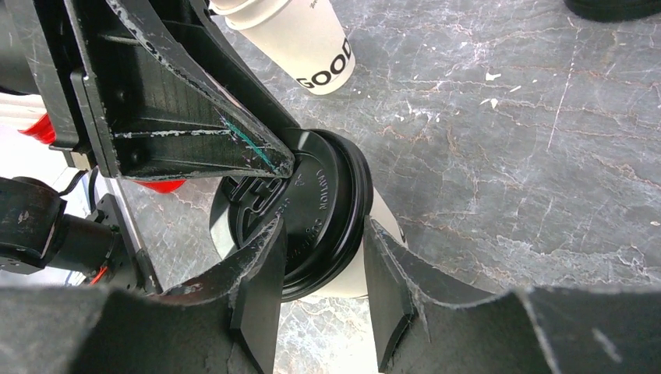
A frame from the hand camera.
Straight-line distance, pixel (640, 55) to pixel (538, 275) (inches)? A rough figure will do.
6

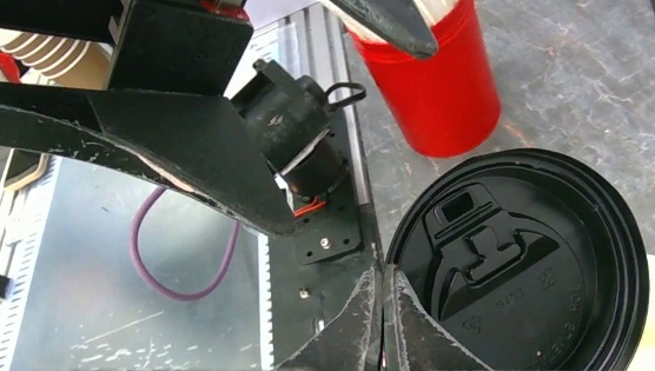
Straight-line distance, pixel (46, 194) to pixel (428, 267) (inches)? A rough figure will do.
30

